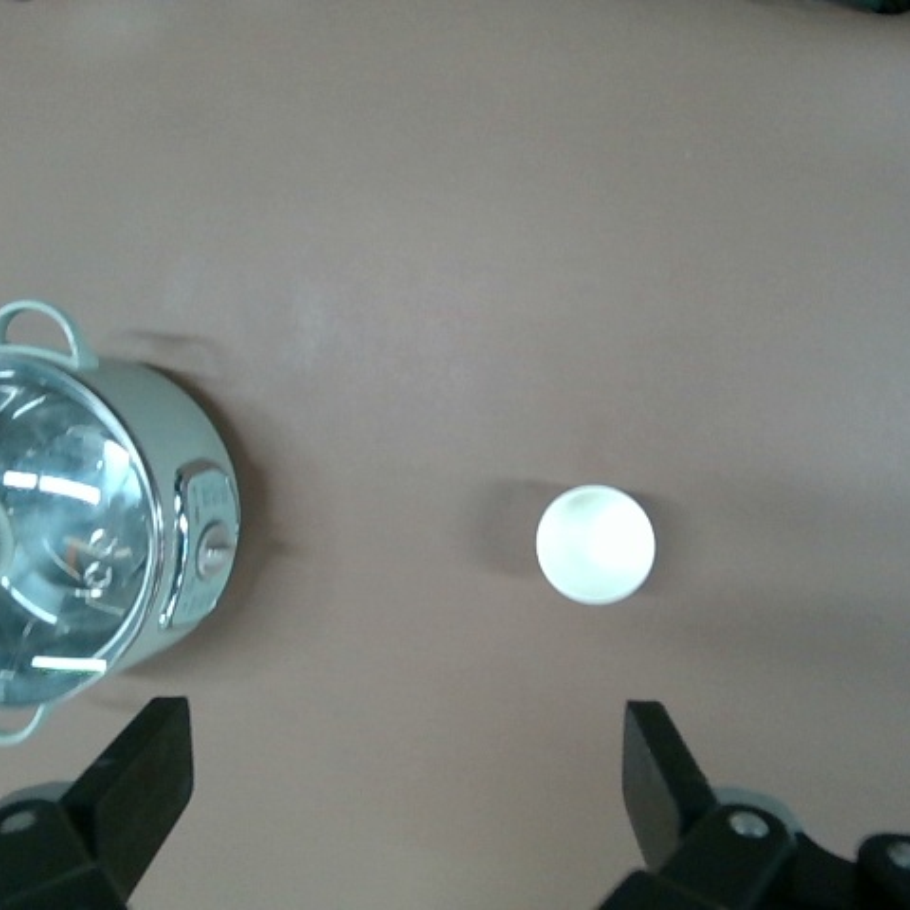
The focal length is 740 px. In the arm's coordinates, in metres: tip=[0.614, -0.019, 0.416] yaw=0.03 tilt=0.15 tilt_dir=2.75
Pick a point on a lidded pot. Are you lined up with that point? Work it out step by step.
Lidded pot: pixel (10, 522)
Going straight down, the gripper lands at: (514, 526)
Offset right in the image ≈ -0.307 m
Offset up in the image ≈ 0.022 m
Image right, in the arm's axes = (cos(yaw), sin(yaw)) = (cos(0.03), sin(0.03)) = (1.000, 0.030)
Image up, in the arm's axes = (-sin(yaw), cos(yaw)) = (-0.030, 1.000)
Move = offset right × image right + offset up × image up = -0.307 × (1.000, 0.030) + 0.022 × (-0.030, 1.000) = (-0.308, 0.013) m
Target = tip + move = (0.614, -0.019) + (-0.308, 0.013) = (0.306, -0.006) m
Distance to move = √((-0.308)² + 0.013²) = 0.308 m
Lined up (within 0.02 m)? 0.308 ≥ 0.02, so no
